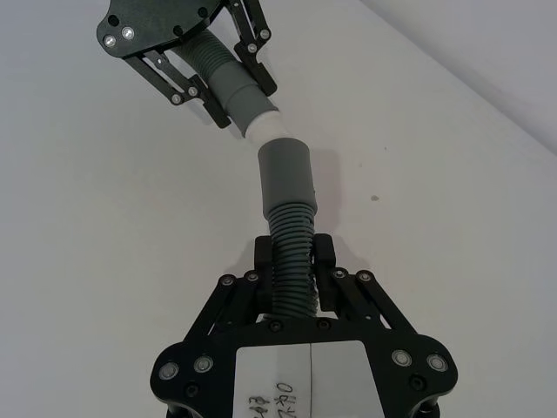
Quick check: how far is pixel (300, 173) from the ribbed pipe at (290, 252)? Tell me briefly.

The distance of pixel (300, 173) from the ribbed pipe at (290, 252) is about 4.5 centimeters.

pixel (23, 354) further from lens than the ribbed pipe at (290, 252)
(Y/N)

Y

Range to pixel (244, 84)? Tell me briefly.

The camera sees pixel (244, 84) at a depth of 20.6 centimeters.

